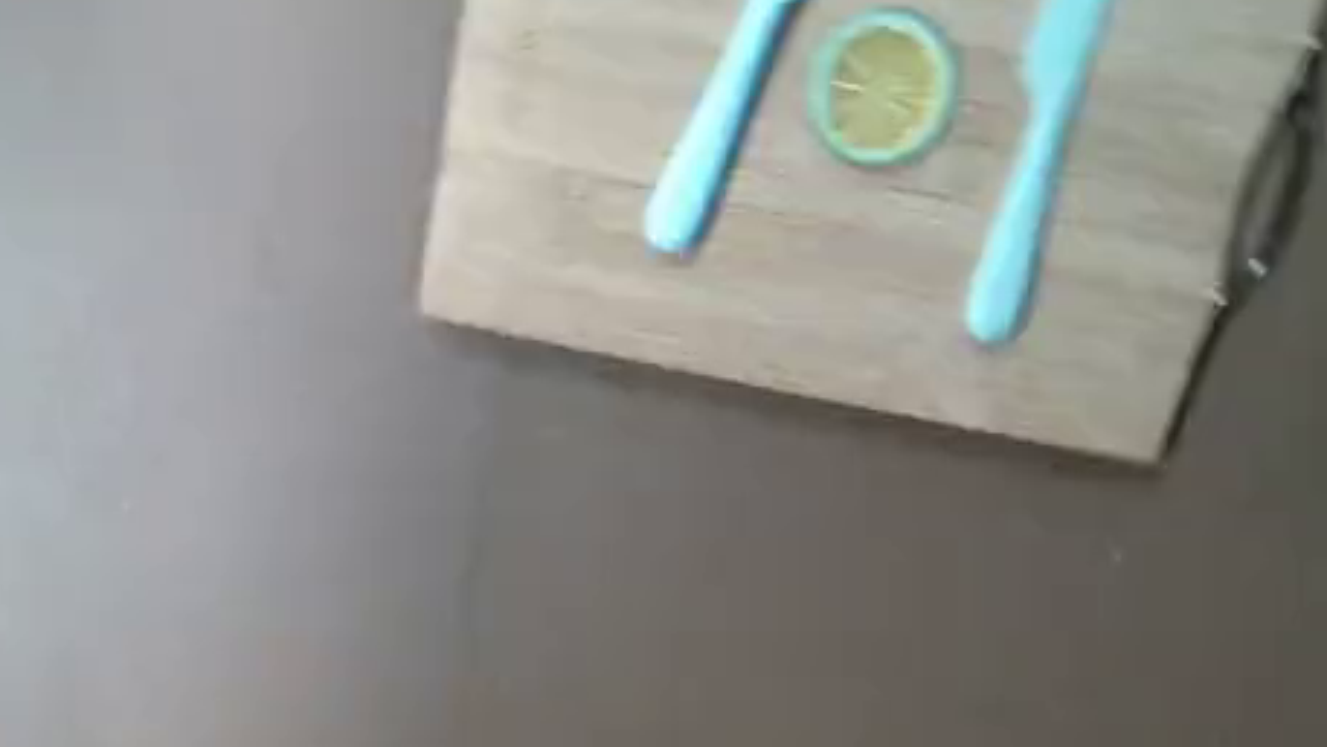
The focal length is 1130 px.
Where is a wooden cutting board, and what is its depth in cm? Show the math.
Pixel: (826, 277)
Endpoints: (463, 26), (1253, 158)
Span in the image = sqrt((1253 - 463)**2 + (158 - 26)**2) = 801 px
True span ~ 32.7 cm
Distance from the camera = focal length * true span / span in the image = 1130 * 32.7 / 801 = 46.1 cm
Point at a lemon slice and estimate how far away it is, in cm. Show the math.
Pixel: (884, 74)
Endpoints: (884, 10), (884, 164)
Span in the image = 164 - 10 = 154 px
True span ~ 5.9 cm
Distance from the camera = focal length * true span / span in the image = 1130 * 5.9 / 154 = 43.3 cm
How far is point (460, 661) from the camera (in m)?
0.555
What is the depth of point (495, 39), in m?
0.460
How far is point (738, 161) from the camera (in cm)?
46.4
